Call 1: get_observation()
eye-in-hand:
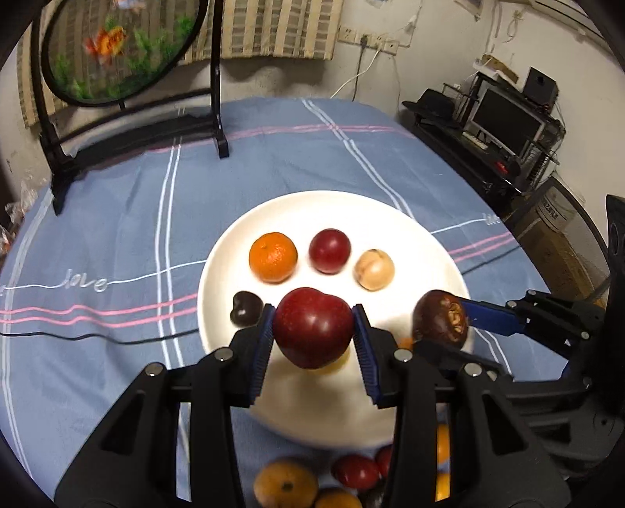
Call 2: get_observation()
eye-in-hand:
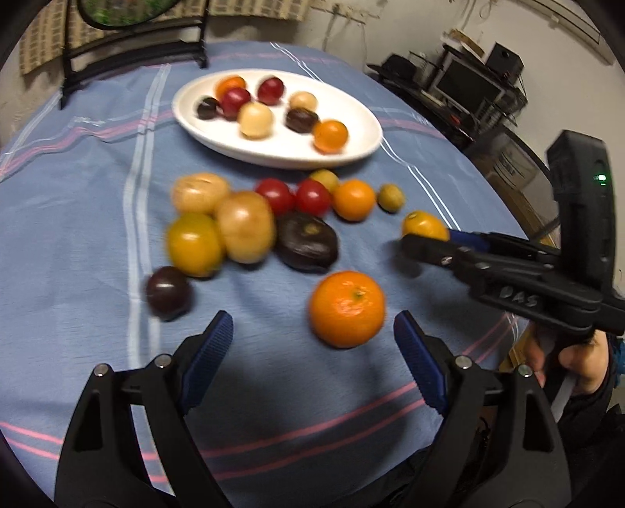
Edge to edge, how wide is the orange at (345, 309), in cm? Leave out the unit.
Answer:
4
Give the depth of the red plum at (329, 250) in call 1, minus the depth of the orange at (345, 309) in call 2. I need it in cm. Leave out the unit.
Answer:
9
